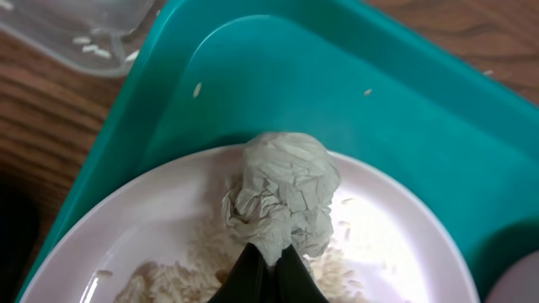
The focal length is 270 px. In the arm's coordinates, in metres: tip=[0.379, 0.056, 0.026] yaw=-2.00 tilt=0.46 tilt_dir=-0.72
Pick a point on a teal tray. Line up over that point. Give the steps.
Teal tray: at (285, 58)
Spot straight below the gripper: (258, 224)
Offset right in the image ≈ 0.011 m
Offset up in the image ≈ 0.077 m
Image right, in the arm's axes = (cos(yaw), sin(yaw)) = (cos(-2.00), sin(-2.00)) = (-0.416, -0.909)
Image up, in the arm's axes = (-sin(yaw), cos(yaw)) = (0.909, -0.416)
Move = offset right × image right + offset up × image up = 0.011 × (-0.416, -0.909) + 0.077 × (0.909, -0.416) = (0.065, -0.042) m
New position = tip + move = (0.379, 0.056) + (0.065, -0.042) = (0.444, 0.014) m
Distance to move = √(0.065² + (-0.042)²) = 0.077 m
Lined up before moving (within 0.02 m)? 0.077 ≥ 0.02, so no
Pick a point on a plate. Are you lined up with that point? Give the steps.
Plate: at (133, 231)
Spot straight below the gripper: (258, 224)
Offset right in the image ≈ -0.052 m
Offset up in the image ≈ 0.000 m
Image right, in the arm's axes = (cos(yaw), sin(yaw)) = (cos(-2.00), sin(-2.00)) = (-0.416, -0.909)
Image up, in the arm's axes = (-sin(yaw), cos(yaw)) = (0.909, -0.416)
Move = offset right × image right + offset up × image up = -0.052 × (-0.416, -0.909) + 0.000 × (0.909, -0.416) = (0.022, 0.047) m
New position = tip + move = (0.379, 0.056) + (0.022, 0.047) = (0.401, 0.103) m
Distance to move = √(0.022² + 0.047²) = 0.052 m
Lined up (within 0.02 m)? 0.052 ≥ 0.02, so no
